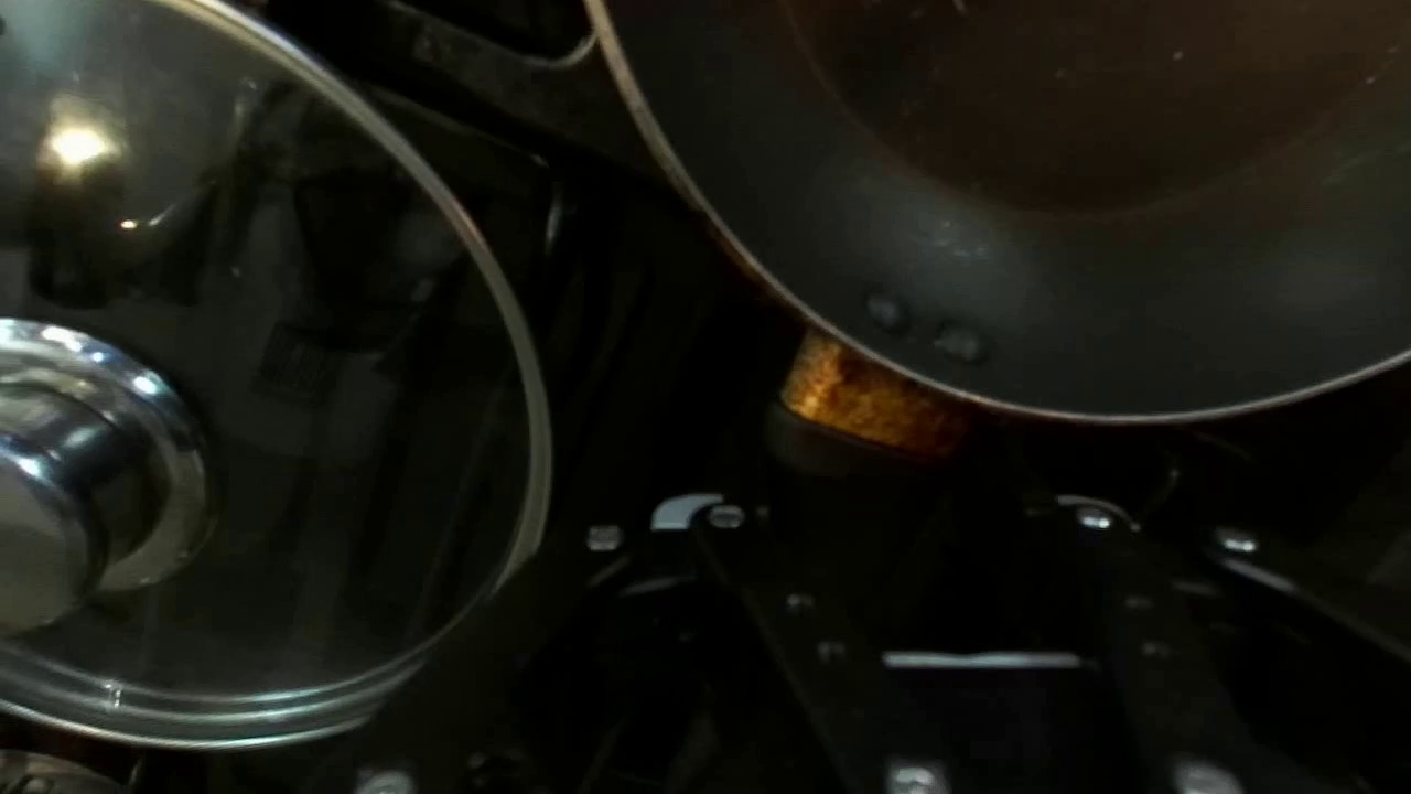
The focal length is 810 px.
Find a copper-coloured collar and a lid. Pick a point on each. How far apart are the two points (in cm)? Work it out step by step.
Copper-coloured collar: pixel (872, 398), depth ≈ 14.3 cm
Lid: pixel (364, 442), depth ≈ 19.5 cm
Offset in the image plane ≈ 11.3 cm
Depth offset = 19.5 - 14.3 = 5.2 cm
Total distance = √(offset in the image plane² + depth offset²) = √(11.3² + 5.2²) = 12.4 cm
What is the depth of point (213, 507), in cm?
16.9
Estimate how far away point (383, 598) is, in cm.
21.4
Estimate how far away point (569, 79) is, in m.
0.18
